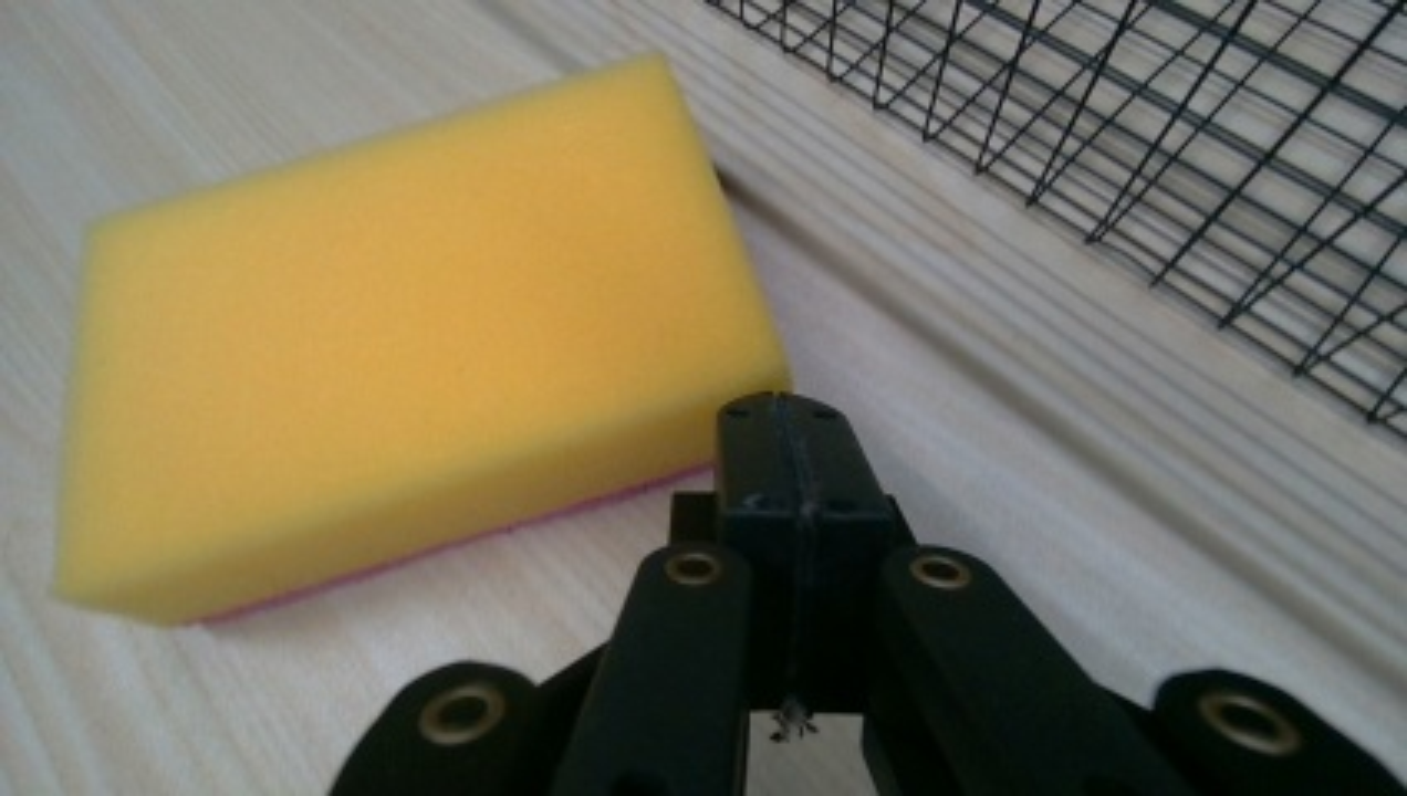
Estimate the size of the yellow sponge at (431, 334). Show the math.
Real size ≈ 10.9 cm
Edge pixels: (66, 445), (737, 242)
Apparent size = √((737 − 66)² + (445 − 242)²) = 701 px
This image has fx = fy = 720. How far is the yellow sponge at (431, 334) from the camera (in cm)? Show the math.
Distance = focal length × real size / apparent size = 720 × 10.9 / 701 = 11.2 cm
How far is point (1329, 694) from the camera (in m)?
0.105
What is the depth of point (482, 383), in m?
0.107
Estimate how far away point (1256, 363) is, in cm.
12.6
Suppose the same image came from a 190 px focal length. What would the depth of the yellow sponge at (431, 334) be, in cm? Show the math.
Distance = focal length × real size / apparent size = 190 × 10.9 / 701 = 3.0 cm
